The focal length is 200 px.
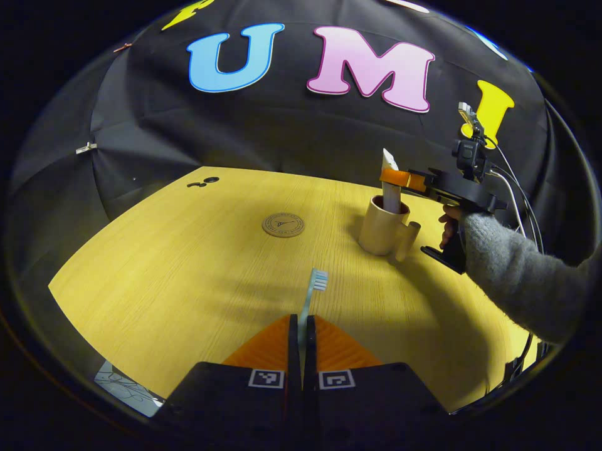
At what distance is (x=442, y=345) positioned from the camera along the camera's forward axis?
201 millimetres

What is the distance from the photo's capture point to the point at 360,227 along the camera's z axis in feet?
1.52

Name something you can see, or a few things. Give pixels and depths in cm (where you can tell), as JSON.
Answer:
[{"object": "desktop", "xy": [167, 275], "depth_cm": 27.7}, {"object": "cup", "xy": [383, 225], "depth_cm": 34.0}, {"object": "coaster", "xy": [282, 225], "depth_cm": 43.9}, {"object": "toothbrush", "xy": [311, 294]}]

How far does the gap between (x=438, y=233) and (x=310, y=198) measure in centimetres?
38.5

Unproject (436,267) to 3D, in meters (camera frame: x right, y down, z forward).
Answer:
(0.295, 0.102, 0.357)

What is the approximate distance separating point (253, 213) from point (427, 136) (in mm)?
587

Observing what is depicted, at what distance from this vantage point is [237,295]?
273 millimetres

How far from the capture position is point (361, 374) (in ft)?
0.19

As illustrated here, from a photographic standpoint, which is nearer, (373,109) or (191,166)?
(373,109)

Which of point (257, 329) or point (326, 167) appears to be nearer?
point (257, 329)

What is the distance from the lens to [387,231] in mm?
345

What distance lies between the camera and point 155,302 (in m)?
0.23

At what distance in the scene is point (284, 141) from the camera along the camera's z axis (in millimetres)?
594

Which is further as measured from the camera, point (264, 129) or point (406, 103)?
point (264, 129)

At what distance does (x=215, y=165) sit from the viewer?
0.69 metres

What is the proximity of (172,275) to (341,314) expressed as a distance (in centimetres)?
28.3

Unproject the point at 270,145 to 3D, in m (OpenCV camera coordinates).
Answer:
(-0.101, -0.303, 0.612)

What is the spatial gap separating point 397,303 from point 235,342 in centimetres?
25.5
